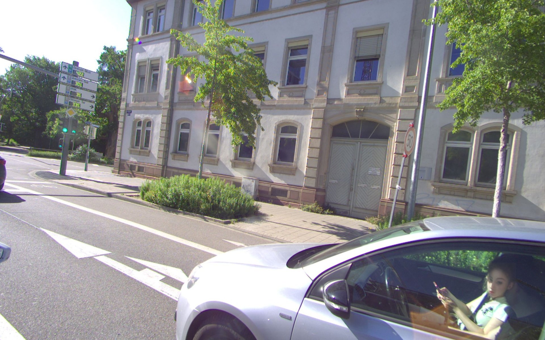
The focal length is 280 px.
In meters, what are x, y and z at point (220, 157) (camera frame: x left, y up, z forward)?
(2.91, 1.03, 15.30)

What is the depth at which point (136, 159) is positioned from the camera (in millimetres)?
18942

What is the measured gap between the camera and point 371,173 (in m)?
11.7

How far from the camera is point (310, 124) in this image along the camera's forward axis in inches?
501

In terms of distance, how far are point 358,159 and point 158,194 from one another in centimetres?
804

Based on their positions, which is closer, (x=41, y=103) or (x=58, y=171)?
(x=58, y=171)

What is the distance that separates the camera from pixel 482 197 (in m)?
9.37

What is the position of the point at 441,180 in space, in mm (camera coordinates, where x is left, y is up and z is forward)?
(-6115, -100, 10183)

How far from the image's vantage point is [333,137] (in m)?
12.6

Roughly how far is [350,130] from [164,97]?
1193cm

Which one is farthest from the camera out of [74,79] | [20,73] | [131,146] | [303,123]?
[20,73]

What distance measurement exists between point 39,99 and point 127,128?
50.5 m

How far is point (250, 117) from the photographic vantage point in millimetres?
9838

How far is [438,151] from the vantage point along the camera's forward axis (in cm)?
1010

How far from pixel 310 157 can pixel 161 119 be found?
1037 centimetres

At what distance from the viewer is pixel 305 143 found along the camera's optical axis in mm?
12815

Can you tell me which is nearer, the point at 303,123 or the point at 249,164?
the point at 303,123

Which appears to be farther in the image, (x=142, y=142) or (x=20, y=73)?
(x=20, y=73)

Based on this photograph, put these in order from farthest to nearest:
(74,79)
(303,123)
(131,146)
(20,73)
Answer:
(20,73)
(131,146)
(74,79)
(303,123)

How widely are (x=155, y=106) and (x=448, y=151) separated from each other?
16402 millimetres

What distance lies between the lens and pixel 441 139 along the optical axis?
10.1 m

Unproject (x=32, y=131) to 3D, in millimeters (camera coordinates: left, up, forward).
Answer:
(52680, 9638, 61193)

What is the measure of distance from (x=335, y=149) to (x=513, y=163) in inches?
240
